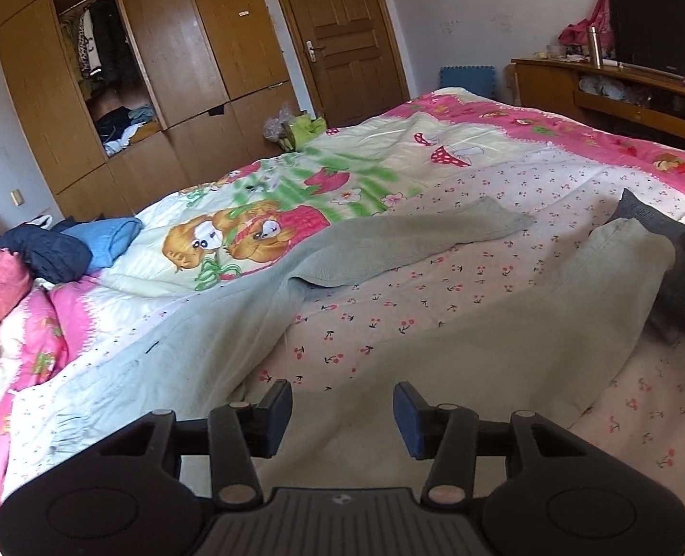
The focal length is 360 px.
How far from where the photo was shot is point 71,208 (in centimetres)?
171.7

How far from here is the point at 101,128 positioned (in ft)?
5.80

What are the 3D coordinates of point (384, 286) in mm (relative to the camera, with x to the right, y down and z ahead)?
(51, 10, 428)

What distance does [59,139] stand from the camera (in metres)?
1.52

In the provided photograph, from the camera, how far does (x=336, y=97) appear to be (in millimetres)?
2628

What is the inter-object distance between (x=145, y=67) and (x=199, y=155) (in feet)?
2.21

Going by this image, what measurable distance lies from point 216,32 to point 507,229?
81.10 inches

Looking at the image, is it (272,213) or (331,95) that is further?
(331,95)

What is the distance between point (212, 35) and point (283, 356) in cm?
210.8

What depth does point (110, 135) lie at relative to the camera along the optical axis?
1779 mm

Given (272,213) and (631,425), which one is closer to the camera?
(631,425)

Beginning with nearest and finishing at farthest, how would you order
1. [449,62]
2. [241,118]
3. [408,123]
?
[408,123] < [241,118] < [449,62]

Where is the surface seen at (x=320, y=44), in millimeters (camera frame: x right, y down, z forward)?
(-171, -1842, 2361)

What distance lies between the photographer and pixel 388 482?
0.23 m

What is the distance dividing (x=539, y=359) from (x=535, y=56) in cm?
179.5

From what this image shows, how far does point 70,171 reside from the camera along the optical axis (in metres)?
1.63

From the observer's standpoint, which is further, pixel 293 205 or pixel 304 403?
pixel 293 205

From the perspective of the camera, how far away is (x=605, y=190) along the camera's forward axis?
1.558ft

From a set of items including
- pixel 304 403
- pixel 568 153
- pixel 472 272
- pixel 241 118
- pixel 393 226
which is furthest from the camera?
pixel 241 118

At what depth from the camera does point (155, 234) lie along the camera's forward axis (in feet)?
2.45

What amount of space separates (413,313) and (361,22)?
295.1cm

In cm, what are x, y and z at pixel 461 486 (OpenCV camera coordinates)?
(2.3, 4.0, 5.8)

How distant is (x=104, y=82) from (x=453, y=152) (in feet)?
6.84
